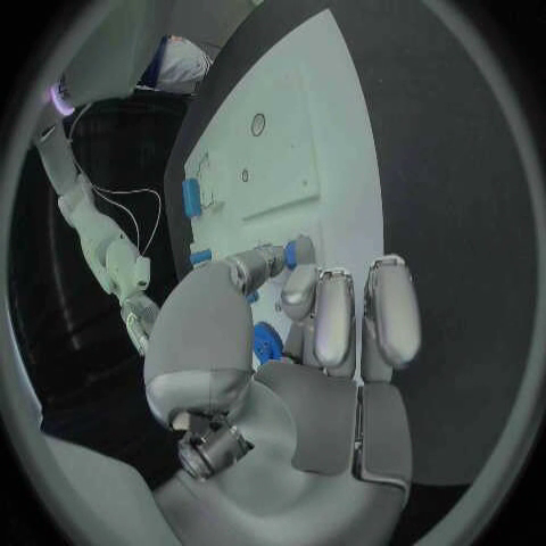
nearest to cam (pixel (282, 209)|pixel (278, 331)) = pixel (282, 209)
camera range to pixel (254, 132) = 152mm
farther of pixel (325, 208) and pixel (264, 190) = pixel (264, 190)
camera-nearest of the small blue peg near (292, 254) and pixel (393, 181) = pixel (393, 181)
